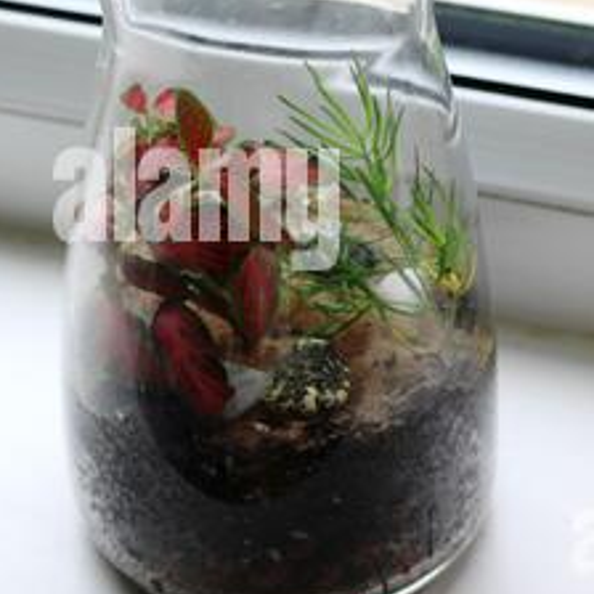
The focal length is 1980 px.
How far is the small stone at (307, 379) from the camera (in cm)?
61.7
